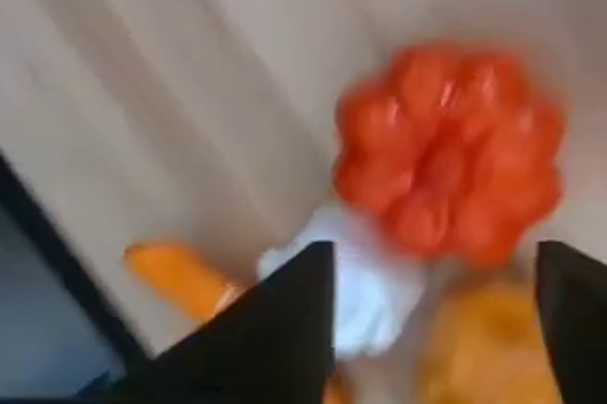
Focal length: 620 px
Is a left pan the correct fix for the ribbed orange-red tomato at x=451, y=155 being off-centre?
no
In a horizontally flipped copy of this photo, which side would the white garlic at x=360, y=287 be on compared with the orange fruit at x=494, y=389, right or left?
right
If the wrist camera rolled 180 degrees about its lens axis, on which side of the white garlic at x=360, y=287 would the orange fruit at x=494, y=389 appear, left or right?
left
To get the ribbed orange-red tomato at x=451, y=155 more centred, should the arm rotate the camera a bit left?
no
